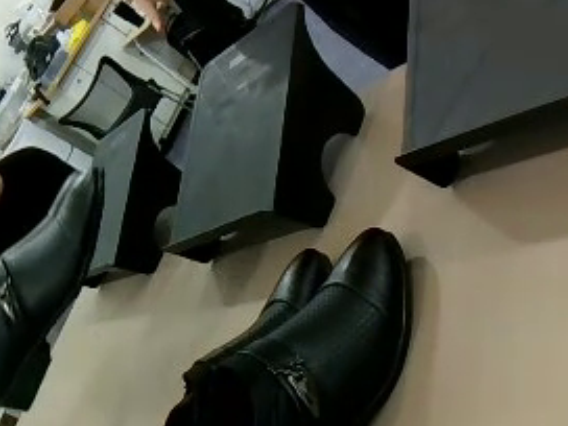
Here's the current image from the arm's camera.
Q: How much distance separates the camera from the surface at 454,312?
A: 51.8 cm or so.
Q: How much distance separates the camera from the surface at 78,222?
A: 74.0 cm or so.
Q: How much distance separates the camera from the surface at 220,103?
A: 87.6 cm or so.
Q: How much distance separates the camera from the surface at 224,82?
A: 88.1 cm or so.
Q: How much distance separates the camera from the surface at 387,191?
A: 68.0 cm or so.
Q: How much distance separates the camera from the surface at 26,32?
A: 474.3 cm or so.
